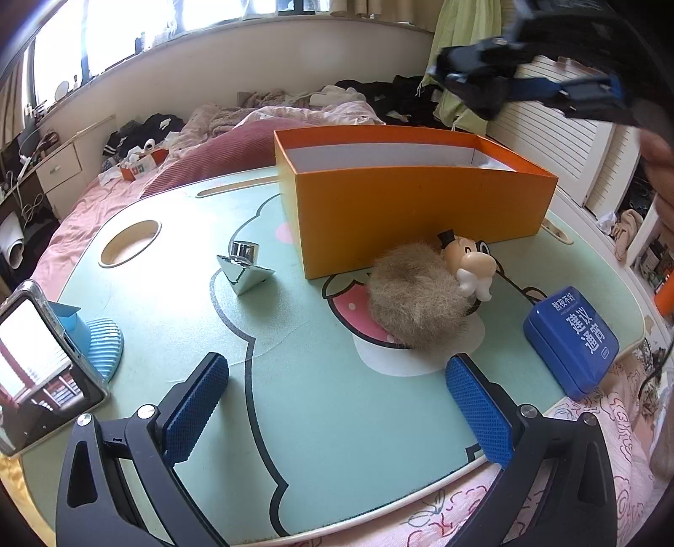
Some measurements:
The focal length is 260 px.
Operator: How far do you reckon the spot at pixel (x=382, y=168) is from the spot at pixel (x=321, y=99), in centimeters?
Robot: about 106.6 cm
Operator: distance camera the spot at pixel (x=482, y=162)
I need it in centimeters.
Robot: about 24.8 cm
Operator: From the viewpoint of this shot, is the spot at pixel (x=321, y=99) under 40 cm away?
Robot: nope
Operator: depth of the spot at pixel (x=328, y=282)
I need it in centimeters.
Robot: about 15.6 cm
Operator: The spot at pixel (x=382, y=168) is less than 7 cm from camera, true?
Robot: nope
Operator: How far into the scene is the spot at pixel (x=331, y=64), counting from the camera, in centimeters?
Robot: about 95.3 cm
